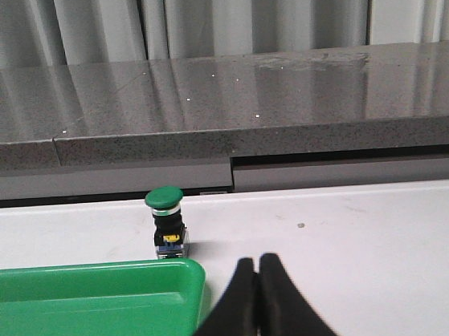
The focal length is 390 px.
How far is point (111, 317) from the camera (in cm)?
36.1
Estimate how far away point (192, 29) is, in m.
1.057
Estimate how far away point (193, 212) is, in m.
0.520
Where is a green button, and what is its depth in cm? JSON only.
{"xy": [166, 196], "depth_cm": 40.0}
